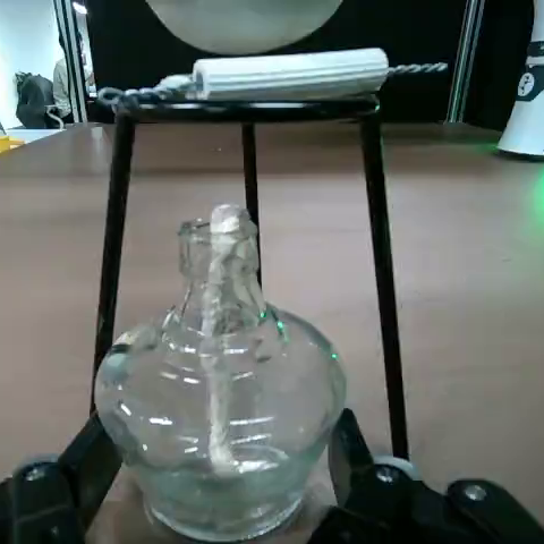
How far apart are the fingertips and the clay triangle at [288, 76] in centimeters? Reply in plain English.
About 11.3 cm.

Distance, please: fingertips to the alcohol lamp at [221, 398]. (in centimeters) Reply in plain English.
roughly 4.3 cm

